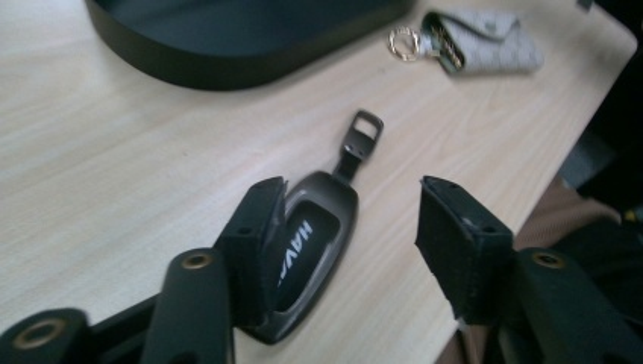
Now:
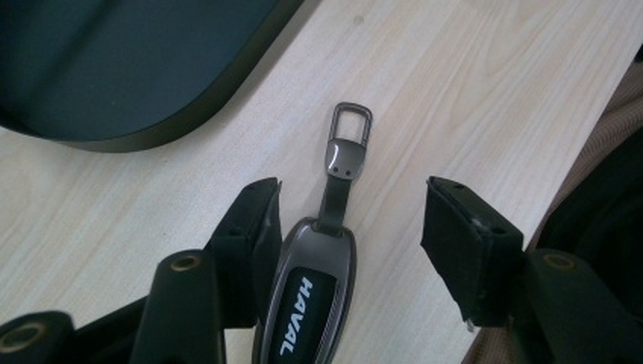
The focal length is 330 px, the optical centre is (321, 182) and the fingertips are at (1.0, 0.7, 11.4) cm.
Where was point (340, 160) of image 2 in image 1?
[355, 142]
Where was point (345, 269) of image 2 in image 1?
[347, 219]
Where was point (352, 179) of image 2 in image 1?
[362, 161]
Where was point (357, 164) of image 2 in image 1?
[368, 150]
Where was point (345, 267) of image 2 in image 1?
[347, 217]
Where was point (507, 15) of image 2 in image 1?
[482, 103]
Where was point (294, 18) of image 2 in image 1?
[338, 54]
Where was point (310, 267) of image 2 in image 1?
[317, 203]
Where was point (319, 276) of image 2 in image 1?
[321, 220]
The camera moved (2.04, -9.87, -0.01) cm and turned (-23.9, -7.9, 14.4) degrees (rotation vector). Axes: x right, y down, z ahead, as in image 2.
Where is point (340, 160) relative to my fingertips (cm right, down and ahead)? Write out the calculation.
Match in image 1: (355, 142)
Lens distortion: small
Without the rotation = (355, 142) rotated by (23.9, 7.9, -14.4) degrees = (379, -32)
Parallax in y = -32 - 160 = -192 px
Pixels from centre = -32 - 182 = -214 px
Depth = (focal length × move down - pixels from centre × move ahead) / parallax = (330 × (-9.87) - (-214) × (-0.01)) / (-192) = (-3257.1 - 2.14) / (-192) = -3259.24 / (-192) = 17.0 cm
Right of the camera = (x - centre x) × depth / focal length = (340 - 321) × 17.0 / 330 = 1.0 cm
Down from the camera = (y - centre y) × depth / focal length = (160 - 182) × 17.0 / 330 = -1.1 cm
From the fingertips = (right, down, depth) - fingertips = (1.0, -1.1, 17.0) - (1.0, 0.7, 11.4) = (0.0, -1.8, 5.6) cm
If I closed now, would that point be between the fingertips? no
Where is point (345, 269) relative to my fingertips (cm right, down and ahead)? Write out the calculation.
Match in image 1: (347, 219)
Lens distortion: small
Without the rotation = (347, 219) rotated by (23.9, 7.9, -14.4) degrees = (387, 64)
Parallax in y = 64 - 269 = -205 px
Pixels from centre = 64 - 182 = -118 px
Depth = (focal length × move down - pixels from centre × move ahead) / parallax = (330 × (-9.87) - (-118) × (-0.01)) / (-205) = (-3257.1 - 1.18) / (-205) = -3258.28 / (-205) = 15.9 cm
Right of the camera = (x - centre x) × depth / focal length = (345 - 321) × 15.9 / 330 = 1.2 cm
Down from the camera = (y - centre y) × depth / focal length = (269 - 182) × 15.9 / 330 = 4.2 cm
From the fingertips = (right, down, depth) - fingertips = (1.2, 4.2, 15.9) - (1.0, 0.7, 11.4) = (0.2, 3.5, 4.5) cm
If I closed now, would that point be between the fingertips? no
